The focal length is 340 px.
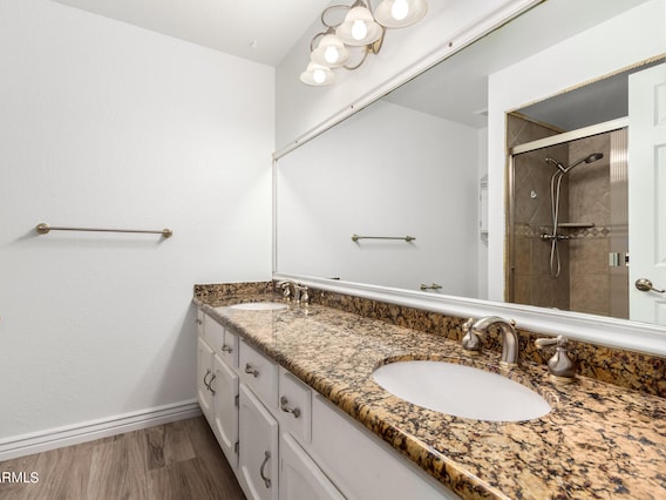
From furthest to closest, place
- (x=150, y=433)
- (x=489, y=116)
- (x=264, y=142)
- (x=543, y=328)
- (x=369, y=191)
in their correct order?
(x=264, y=142) → (x=150, y=433) → (x=369, y=191) → (x=489, y=116) → (x=543, y=328)

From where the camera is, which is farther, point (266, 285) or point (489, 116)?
point (266, 285)

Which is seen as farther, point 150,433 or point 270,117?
point 270,117

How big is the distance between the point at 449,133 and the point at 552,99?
0.36 m

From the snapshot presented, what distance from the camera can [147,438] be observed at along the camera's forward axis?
186cm

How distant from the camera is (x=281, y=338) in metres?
1.10

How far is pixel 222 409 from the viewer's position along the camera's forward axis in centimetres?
154

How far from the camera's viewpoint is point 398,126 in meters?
1.39

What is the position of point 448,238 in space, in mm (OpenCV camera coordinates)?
(398, -38, 1163)

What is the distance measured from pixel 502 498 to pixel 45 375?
2197 mm

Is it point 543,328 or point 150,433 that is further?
point 150,433

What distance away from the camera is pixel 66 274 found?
1.79m

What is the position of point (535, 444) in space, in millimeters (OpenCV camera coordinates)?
(302, 290, 506)

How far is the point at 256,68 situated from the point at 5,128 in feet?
4.68

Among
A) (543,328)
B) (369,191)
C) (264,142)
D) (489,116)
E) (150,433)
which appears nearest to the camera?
(543,328)

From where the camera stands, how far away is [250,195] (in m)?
2.30

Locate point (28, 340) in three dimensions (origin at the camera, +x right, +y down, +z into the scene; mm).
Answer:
(-1548, 462, 1710)

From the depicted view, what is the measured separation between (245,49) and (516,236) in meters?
2.06

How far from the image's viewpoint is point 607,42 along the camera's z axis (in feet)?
2.42

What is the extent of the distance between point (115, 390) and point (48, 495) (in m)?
0.54

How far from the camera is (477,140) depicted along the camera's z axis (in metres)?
1.04

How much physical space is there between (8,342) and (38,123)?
111cm

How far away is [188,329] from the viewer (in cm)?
211
